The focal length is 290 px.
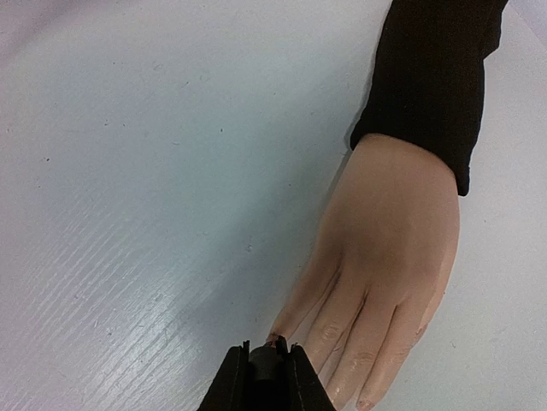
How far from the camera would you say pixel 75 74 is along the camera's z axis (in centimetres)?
15.2

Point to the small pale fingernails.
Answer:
(365, 402)

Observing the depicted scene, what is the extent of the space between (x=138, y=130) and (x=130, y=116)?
12 mm

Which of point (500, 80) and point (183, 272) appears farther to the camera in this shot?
point (500, 80)

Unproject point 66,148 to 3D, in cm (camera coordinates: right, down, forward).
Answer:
(-12.0, -3.4, 14.5)

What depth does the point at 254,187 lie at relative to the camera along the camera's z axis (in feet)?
0.512

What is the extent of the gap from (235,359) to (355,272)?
7.1cm

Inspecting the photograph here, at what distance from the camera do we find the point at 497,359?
161 mm

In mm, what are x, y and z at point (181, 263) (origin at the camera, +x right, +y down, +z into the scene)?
(-44, 29, 146)

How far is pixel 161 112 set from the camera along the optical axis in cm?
15.6

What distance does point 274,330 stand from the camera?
0.133 meters

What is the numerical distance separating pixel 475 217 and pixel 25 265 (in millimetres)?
296

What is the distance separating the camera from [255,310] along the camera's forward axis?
0.481ft

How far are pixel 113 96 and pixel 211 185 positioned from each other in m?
0.085

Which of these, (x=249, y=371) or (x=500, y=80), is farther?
(x=500, y=80)

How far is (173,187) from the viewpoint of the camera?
0.151 metres

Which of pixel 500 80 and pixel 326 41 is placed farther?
pixel 500 80

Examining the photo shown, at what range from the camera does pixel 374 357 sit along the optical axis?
127 millimetres
